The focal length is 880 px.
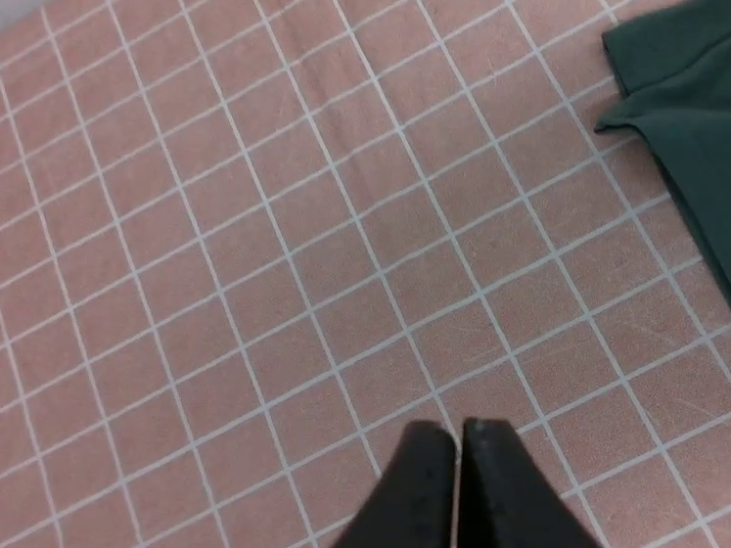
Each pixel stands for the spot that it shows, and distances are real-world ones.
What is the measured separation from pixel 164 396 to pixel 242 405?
5.1 centimetres

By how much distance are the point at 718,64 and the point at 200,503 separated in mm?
381

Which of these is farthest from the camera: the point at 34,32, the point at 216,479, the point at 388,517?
the point at 34,32

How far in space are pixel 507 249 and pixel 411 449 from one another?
0.398 metres

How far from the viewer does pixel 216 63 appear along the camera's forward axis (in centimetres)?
59.5

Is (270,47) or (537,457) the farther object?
(270,47)

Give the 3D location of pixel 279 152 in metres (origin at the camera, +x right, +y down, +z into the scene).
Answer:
(-0.054, -0.077, 0.562)

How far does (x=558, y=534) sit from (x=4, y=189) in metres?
0.605

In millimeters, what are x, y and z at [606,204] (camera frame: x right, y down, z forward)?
(134, -39, 484)

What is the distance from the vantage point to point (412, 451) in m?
0.106

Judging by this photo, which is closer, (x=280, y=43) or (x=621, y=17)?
(x=621, y=17)

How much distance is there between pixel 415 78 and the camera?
1.784 feet

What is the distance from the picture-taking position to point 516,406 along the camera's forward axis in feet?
1.544

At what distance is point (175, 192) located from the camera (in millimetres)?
578

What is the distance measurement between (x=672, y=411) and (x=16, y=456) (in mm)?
391

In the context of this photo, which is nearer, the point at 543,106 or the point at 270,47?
the point at 543,106

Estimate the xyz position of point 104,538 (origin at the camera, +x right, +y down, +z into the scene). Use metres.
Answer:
(-0.150, 0.153, 0.529)

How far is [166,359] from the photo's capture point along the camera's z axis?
54.8 cm

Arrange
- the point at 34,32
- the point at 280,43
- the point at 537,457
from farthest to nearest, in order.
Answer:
the point at 34,32, the point at 280,43, the point at 537,457

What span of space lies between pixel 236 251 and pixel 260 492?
146 millimetres

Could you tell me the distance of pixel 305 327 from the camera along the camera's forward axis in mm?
524

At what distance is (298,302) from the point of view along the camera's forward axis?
20.84 inches

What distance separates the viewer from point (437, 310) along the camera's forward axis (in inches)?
19.67
